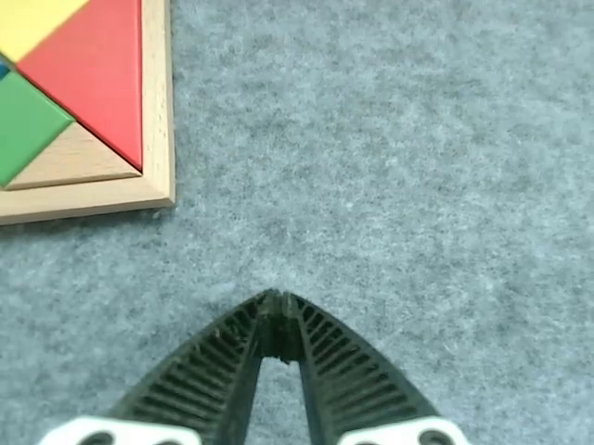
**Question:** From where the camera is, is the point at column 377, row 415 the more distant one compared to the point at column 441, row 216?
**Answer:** Nope

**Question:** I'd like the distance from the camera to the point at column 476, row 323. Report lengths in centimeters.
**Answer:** 14.7

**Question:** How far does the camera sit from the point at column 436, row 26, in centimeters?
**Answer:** 18.2

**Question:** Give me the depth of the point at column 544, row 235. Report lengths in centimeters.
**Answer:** 15.5

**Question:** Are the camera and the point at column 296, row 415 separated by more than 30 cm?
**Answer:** Nope

